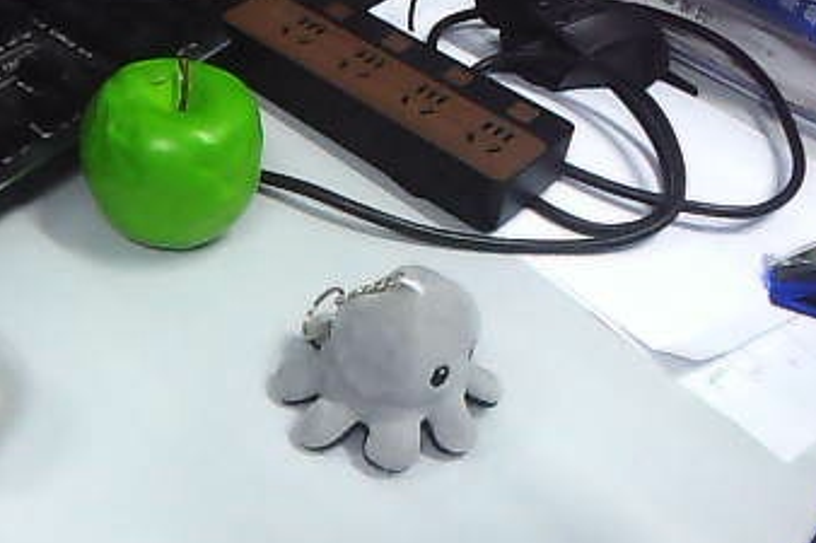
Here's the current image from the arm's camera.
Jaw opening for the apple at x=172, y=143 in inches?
3.0 inches

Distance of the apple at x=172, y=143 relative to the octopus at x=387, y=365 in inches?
5.1 inches

